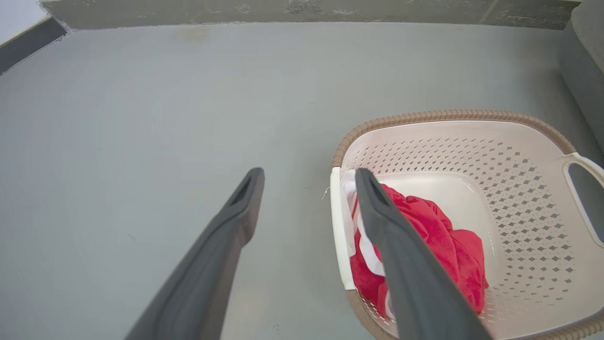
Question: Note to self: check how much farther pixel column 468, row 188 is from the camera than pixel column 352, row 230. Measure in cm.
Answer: 11.4

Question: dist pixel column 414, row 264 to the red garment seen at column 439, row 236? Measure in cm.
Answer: 21.1

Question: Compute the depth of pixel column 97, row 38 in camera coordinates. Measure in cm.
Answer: 53.0

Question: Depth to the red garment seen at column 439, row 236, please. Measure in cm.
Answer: 23.6

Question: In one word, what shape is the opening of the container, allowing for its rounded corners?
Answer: Rectangular

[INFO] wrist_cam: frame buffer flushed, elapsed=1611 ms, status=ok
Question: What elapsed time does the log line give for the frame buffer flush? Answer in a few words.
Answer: 1611 ms

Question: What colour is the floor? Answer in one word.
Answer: Grey

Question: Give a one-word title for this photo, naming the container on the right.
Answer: Basket

